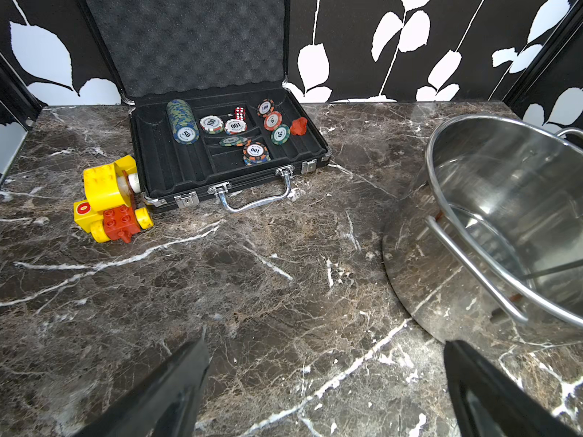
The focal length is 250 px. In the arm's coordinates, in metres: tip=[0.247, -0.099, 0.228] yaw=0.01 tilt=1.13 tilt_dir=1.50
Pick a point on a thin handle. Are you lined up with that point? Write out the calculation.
Thin handle: pixel (436, 228)
Going straight down, the gripper lands at: (291, 391)
Offset right in the picture: about 0.112 m
Offset up in the picture: about 0.105 m
Picture right, in the arm's axes = (cos(yaw), sin(yaw)) = (cos(0.01), sin(0.01)) = (1.000, 0.010)
Picture up, in the arm's axes = (-sin(yaw), cos(yaw)) = (-0.010, 1.000)
Move = offset right * picture right + offset up * picture up = 0.112 * (1.000, 0.010) + 0.105 * (-0.010, 1.000) = (0.111, 0.106) m
Goal = tip + move = (0.247, -0.099) + (0.111, 0.106) = (0.358, 0.007) m
Distance to move = sqrt(0.111^2 + 0.106^2) = 0.153 m
Lined up (within 0.02 m)? 0.153 >= 0.02, so no
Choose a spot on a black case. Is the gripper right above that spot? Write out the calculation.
Black case: pixel (183, 173)
Going straight down, the gripper lands at: (291, 391)
Offset right in the picture: about -0.186 m
Offset up in the picture: about 0.257 m
Picture right, in the arm's axes = (cos(yaw), sin(yaw)) = (cos(0.01), sin(0.01)) = (1.000, 0.010)
Picture up, in the arm's axes = (-sin(yaw), cos(yaw)) = (-0.010, 1.000)
Move = offset right * picture right + offset up * picture up = -0.186 * (1.000, 0.010) + 0.257 * (-0.010, 1.000) = (-0.189, 0.255) m
Goal = tip + move = (0.247, -0.099) + (-0.189, 0.255) = (0.058, 0.156) m
Distance to move = sqrt((-0.189)^2 + 0.255^2) = 0.317 m
Lined up (within 0.02 m)? 0.317 >= 0.02, so no
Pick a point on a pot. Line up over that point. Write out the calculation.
Pot: pixel (513, 205)
Going straight down, the gripper lands at: (291, 391)
Offset right in the picture: about 0.333 m
Offset up in the picture: about 0.229 m
Picture right, in the arm's axes = (cos(yaw), sin(yaw)) = (cos(0.01), sin(0.01)) = (1.000, 0.010)
Picture up, in the arm's axes = (-sin(yaw), cos(yaw)) = (-0.010, 1.000)
Move = offset right * picture right + offset up * picture up = 0.333 * (1.000, 0.010) + 0.229 * (-0.010, 1.000) = (0.331, 0.232) m
Goal = tip + move = (0.247, -0.099) + (0.331, 0.232) = (0.578, 0.133) m
Distance to move = sqrt(0.331^2 + 0.232^2) = 0.404 m
Lined up to begin with (within 0.02 m)? 0.404 >= 0.02, so no
